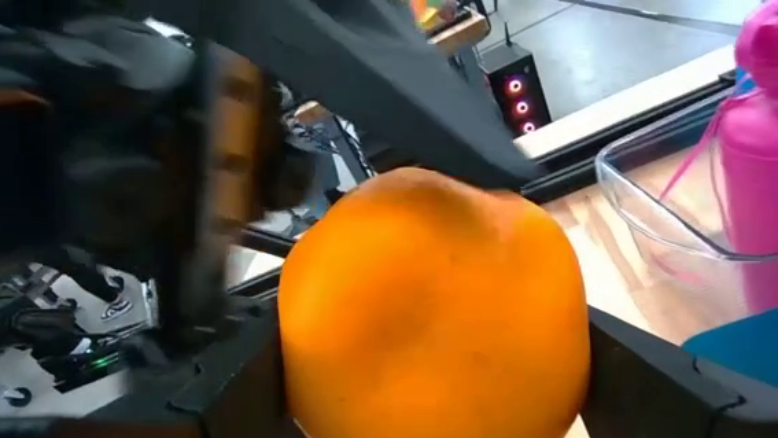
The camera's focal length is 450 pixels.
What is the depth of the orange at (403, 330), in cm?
8.9
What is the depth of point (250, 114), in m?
0.115
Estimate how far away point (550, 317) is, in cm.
8.6
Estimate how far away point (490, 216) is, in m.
0.089
